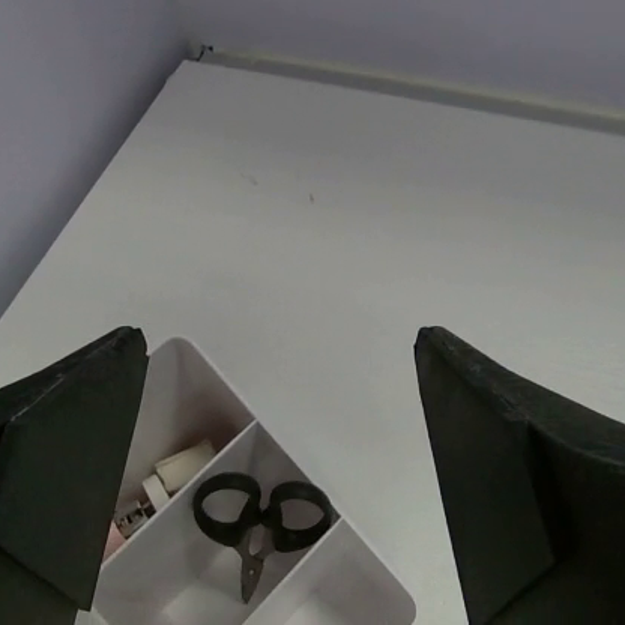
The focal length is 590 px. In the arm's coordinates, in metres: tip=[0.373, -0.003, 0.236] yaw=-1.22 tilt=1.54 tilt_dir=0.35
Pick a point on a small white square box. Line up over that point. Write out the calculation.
Small white square box: pixel (178, 413)
Going straight down, the gripper lands at: (303, 482)
Gap right in the picture ≈ -0.064 m
Gap up in the picture ≈ 0.045 m
Picture right, in the arm's axes = (cos(yaw), sin(yaw)) = (cos(-1.22), sin(-1.22)) = (0.344, -0.939)
Picture up, in the arm's axes = (-sin(yaw), cos(yaw)) = (0.939, 0.344)
Move = gap right × picture right + gap up × picture up = -0.064 × (0.344, -0.939) + 0.045 × (0.939, 0.344) = (0.020, 0.076) m
Target = tip + move = (0.373, -0.003) + (0.020, 0.076) = (0.393, 0.073) m
Length of the move = √(0.020² + 0.076²) = 0.079 m
Lined up before moving (within 0.02 m)? 0.079 ≥ 0.02, so no
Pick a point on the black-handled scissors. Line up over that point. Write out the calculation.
Black-handled scissors: pixel (233, 534)
Going straight down, the gripper lands at: (303, 482)
Gap right in the picture ≈ -0.030 m
Gap up in the picture ≈ -0.016 m
Picture right, in the arm's axes = (cos(yaw), sin(yaw)) = (cos(-1.22), sin(-1.22)) = (0.344, -0.939)
Picture up, in the arm's axes = (-sin(yaw), cos(yaw)) = (0.939, 0.344)
Move = gap right × picture right + gap up × picture up = -0.030 × (0.344, -0.939) + (-0.016) × (0.939, 0.344) = (-0.025, 0.023) m
Target = tip + move = (0.373, -0.003) + (-0.025, 0.023) = (0.348, 0.020) m
Length of the move = √((-0.025)² + 0.023²) = 0.034 m
Lined up before moving (within 0.02 m)? 0.034 ≥ 0.02, so no
